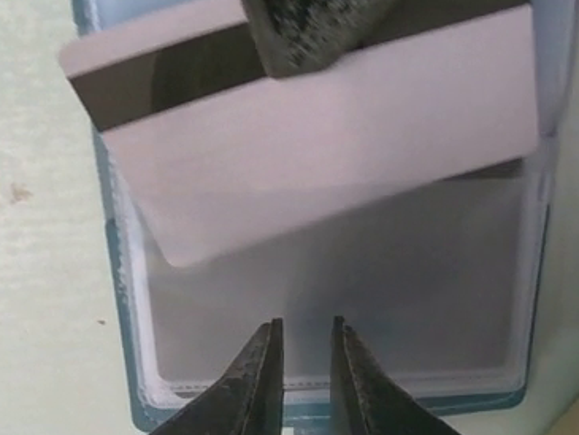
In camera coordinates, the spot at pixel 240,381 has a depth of 106 mm.
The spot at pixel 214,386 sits 105 mm from the camera.
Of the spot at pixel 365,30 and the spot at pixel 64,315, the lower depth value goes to the spot at pixel 365,30.
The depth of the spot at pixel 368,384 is 105 mm.
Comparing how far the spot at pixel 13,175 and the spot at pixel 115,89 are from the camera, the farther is the spot at pixel 13,175.
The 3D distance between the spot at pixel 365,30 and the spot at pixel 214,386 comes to 65 mm.
